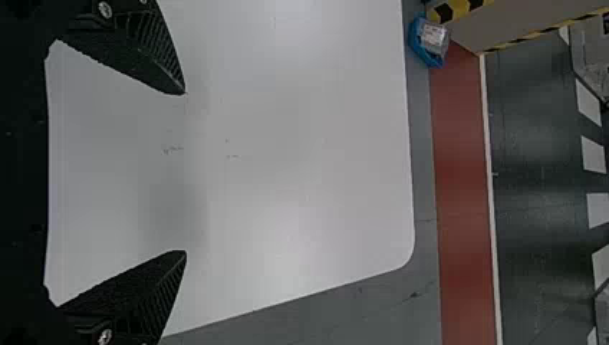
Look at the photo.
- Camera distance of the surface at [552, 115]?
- 4.02 m
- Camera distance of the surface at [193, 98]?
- 0.26 m
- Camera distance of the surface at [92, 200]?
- 0.21 m
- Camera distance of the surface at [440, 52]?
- 1.95 m
